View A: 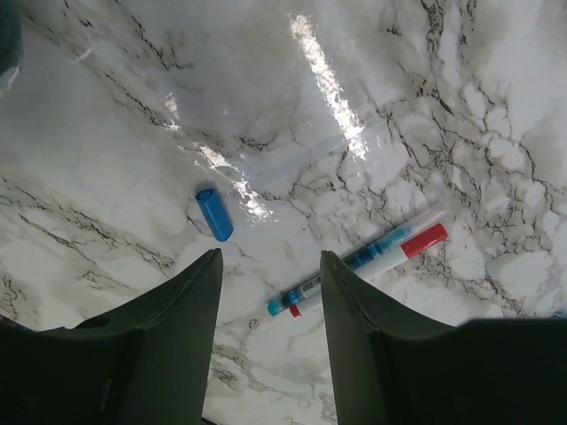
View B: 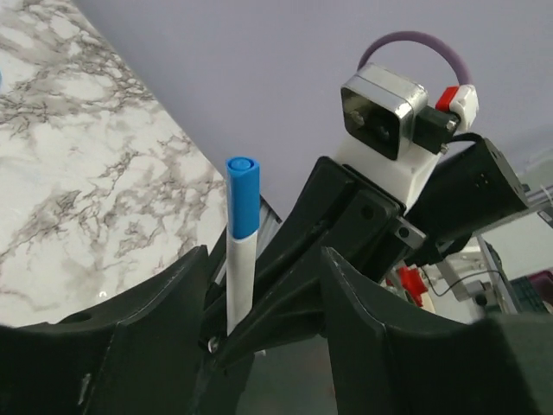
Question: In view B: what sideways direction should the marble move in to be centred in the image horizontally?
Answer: right

